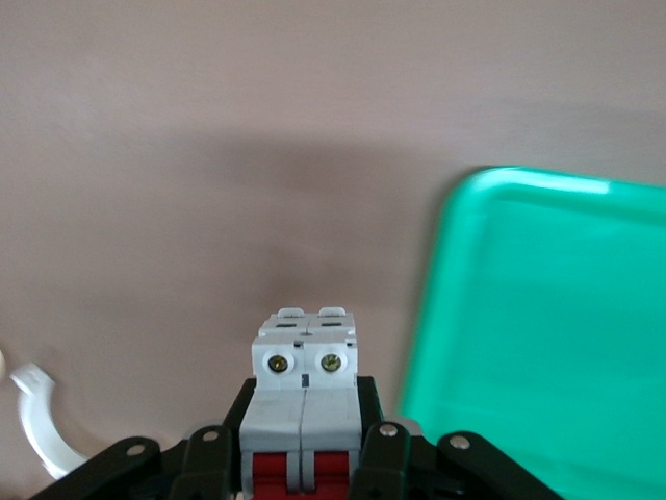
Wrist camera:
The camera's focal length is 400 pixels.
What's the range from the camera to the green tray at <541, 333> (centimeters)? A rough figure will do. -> 29 centimeters
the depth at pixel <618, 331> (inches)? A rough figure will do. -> 11 inches
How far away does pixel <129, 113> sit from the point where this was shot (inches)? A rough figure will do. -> 12 inches
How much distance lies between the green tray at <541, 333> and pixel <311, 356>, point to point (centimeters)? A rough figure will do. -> 22 centimeters
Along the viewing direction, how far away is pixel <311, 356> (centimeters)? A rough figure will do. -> 14 centimeters
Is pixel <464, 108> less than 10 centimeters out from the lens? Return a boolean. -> False
